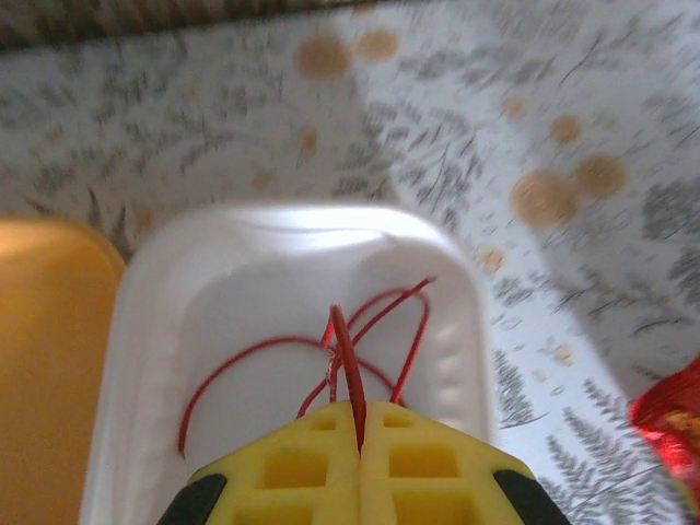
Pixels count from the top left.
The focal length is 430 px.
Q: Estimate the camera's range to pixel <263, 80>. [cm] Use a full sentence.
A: In this image, the depth of pixel <263, 80> is roughly 30.0 centimeters.
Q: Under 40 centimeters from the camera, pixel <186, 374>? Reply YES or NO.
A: YES.
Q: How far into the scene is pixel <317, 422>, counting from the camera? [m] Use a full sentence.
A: The estimated depth of pixel <317, 422> from the camera is 0.081 meters.
